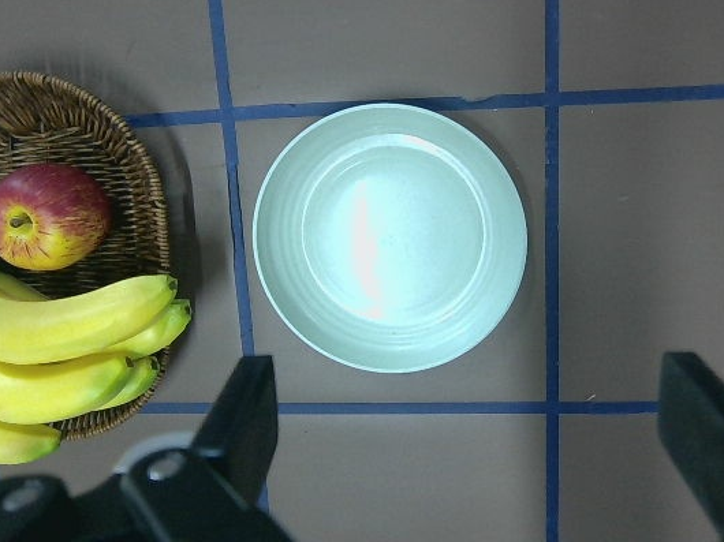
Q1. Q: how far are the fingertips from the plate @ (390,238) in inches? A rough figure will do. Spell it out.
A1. Twelve inches.

